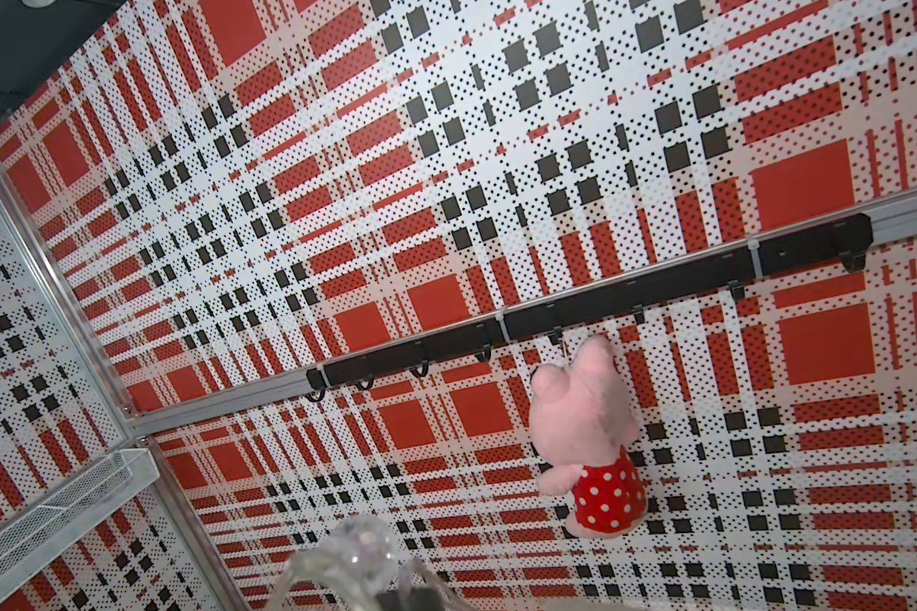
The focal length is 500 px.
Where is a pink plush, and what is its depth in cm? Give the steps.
Position in the image: (582, 417)
Endpoints: (574, 356), (597, 536)
Size in the image = √((597 − 574)² + (536 − 356)²) = 181 px
Actual size ≈ 18.3 cm
Distance = focal length × actual size ÷ size in the image = 500 × 18.3 ÷ 181 = 50.6 cm
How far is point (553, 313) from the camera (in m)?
0.529
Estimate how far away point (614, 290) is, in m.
0.498
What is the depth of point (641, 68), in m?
0.448
